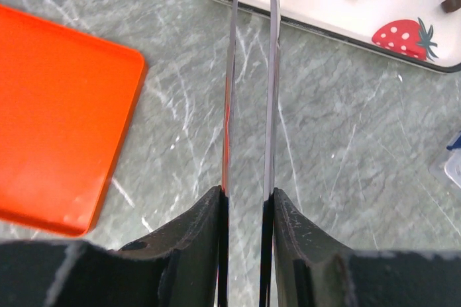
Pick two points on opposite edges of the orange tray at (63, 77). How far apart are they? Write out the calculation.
Physical size ≈ 20.5 cm
Opposite edges: (2, 219), (66, 28)
Size in pixels = sqrt((66 - 2)^2 + (219 - 28)^2) = 201 px
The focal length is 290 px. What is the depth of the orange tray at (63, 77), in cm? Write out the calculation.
Distance = focal length * physical size / size in pixels = 290 * 20.5 / 201 = 29.6 cm
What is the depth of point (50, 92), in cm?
29.5
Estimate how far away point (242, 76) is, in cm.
32.2
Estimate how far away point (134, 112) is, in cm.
30.6
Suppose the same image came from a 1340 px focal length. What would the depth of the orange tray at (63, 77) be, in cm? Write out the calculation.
Distance = focal length * physical size / size in pixels = 1340 * 20.5 / 201 = 136.7 cm
